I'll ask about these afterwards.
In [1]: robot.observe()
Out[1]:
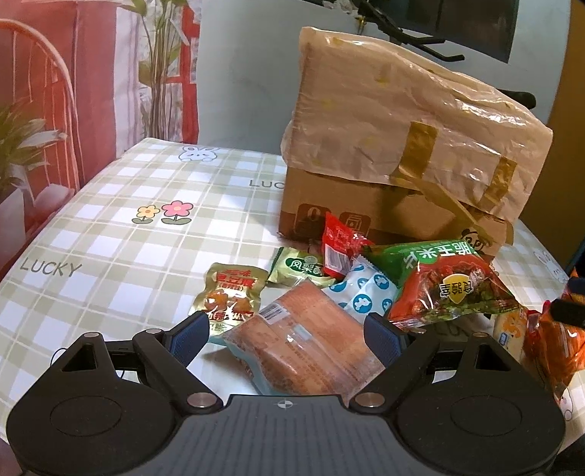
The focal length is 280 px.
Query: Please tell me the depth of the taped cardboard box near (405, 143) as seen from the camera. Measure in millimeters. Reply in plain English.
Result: It's about 234mm away.
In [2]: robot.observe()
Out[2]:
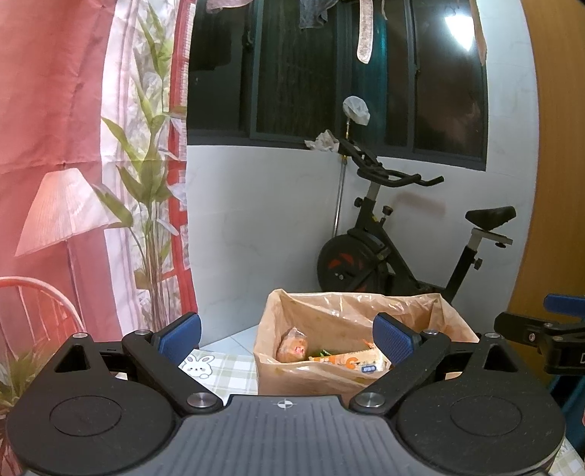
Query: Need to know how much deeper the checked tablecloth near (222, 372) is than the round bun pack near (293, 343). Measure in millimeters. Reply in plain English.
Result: Around 114mm, I think.
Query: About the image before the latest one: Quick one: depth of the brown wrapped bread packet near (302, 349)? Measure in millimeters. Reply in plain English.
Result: Close to 169mm.
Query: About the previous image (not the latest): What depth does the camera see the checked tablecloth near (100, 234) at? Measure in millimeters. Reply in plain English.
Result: Estimated at 276mm.
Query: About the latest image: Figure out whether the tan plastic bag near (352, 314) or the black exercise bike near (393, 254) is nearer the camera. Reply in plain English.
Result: The tan plastic bag is nearer.
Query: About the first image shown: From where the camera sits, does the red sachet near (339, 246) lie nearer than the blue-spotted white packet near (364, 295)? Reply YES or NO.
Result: NO
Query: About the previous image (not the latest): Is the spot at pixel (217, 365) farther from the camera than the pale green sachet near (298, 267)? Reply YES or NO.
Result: NO
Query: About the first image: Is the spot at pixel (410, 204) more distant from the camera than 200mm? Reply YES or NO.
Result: YES
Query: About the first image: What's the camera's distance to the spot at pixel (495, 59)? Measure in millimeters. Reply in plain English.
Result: 902mm from the camera.
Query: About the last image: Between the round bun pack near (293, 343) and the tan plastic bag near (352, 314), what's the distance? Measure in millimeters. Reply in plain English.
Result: approx 107mm
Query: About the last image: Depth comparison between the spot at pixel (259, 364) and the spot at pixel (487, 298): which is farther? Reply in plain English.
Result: I'd go with the spot at pixel (487, 298).
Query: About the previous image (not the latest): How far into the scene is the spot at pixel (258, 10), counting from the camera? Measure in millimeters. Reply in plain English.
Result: 932mm or so.
